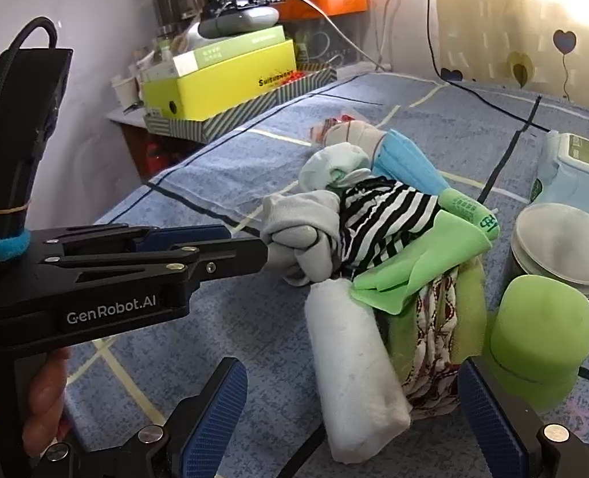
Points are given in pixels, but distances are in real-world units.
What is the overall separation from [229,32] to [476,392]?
2.186 feet

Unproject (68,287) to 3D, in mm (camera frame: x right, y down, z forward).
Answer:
(-73, 13, 95)

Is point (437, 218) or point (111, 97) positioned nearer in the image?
point (437, 218)

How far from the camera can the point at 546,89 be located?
47.5cm

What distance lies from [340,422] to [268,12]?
669 millimetres

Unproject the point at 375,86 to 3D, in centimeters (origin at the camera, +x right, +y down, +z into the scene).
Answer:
(13.4, -27.4, 57.4)

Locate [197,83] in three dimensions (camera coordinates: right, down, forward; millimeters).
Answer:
(-167, -256, 531)

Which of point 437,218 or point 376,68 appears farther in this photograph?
point 376,68

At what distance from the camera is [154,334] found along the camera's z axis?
0.234 m

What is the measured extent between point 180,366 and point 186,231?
8.6 cm

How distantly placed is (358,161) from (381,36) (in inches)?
25.29

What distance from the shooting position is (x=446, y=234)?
0.544 ft

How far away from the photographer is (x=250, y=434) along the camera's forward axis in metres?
0.164

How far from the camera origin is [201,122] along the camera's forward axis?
0.493 meters

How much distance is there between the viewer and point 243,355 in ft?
0.679

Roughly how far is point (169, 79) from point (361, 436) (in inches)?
22.71

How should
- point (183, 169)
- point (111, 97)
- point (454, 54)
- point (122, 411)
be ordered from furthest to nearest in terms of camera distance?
1. point (111, 97)
2. point (454, 54)
3. point (183, 169)
4. point (122, 411)

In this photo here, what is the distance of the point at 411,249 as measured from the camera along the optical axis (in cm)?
19.2

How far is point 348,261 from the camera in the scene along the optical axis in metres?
0.213

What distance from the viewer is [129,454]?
0.216 ft

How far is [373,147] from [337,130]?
51 mm

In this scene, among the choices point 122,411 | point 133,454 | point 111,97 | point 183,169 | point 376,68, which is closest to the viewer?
point 133,454
